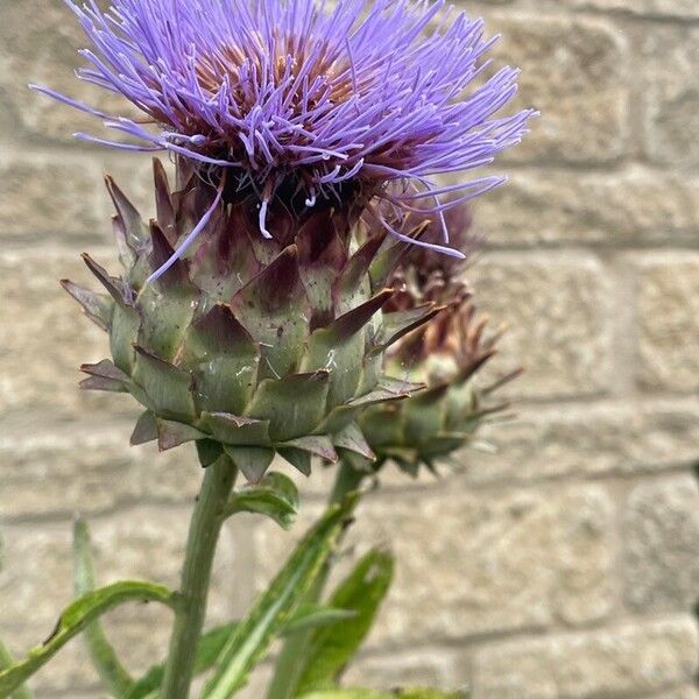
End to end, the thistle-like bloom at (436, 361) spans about 9.6cm.
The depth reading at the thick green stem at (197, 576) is 38.3cm.
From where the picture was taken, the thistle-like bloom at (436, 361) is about 46.8cm away.
